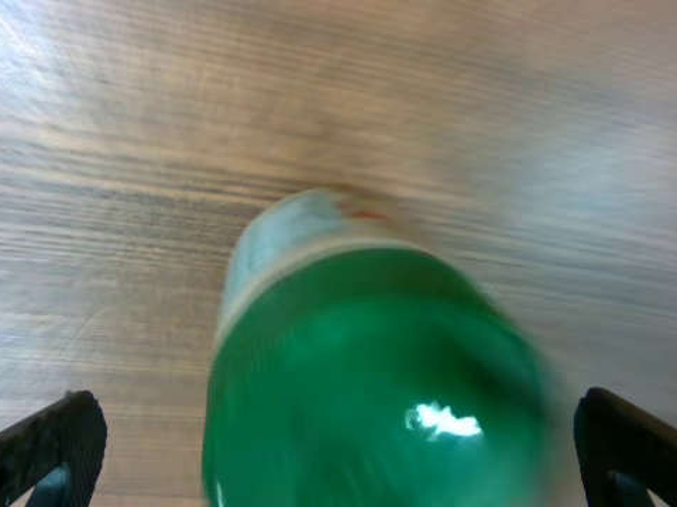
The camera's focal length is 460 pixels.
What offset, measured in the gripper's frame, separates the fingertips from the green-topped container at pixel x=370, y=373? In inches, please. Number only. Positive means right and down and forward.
[+0.2, -1.0, -0.6]
